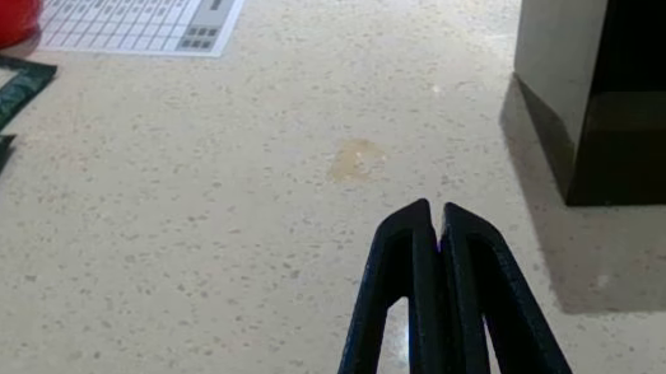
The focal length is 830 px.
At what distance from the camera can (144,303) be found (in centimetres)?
34.1

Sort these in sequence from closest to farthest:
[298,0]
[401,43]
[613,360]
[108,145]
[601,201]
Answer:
[613,360] < [601,201] < [108,145] < [401,43] < [298,0]

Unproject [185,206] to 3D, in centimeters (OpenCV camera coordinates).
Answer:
(-7.0, 1.0, 39.5)

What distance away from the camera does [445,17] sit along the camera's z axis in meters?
0.56

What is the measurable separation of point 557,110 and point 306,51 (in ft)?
0.58

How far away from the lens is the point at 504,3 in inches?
22.67

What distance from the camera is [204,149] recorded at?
434 millimetres

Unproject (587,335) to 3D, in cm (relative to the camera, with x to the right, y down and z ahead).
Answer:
(9.9, 5.9, 32.2)

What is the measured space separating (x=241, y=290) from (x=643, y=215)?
0.620 ft

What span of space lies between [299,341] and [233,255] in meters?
0.06

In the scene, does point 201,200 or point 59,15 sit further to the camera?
point 59,15

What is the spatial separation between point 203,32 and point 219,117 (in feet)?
0.35

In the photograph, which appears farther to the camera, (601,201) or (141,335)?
(601,201)

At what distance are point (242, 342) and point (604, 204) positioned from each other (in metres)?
0.18

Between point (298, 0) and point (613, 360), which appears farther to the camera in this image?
point (298, 0)

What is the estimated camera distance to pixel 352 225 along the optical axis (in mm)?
381

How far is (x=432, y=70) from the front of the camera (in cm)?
50.1

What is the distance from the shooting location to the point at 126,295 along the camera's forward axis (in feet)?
1.13

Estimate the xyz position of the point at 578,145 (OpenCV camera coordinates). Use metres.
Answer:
(0.107, -0.017, 0.369)

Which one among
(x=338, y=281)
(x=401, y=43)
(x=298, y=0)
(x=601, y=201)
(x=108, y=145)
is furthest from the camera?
(x=298, y=0)

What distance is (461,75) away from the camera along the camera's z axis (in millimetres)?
494

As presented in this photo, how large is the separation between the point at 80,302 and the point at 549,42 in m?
0.25

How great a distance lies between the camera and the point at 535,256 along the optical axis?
363 millimetres
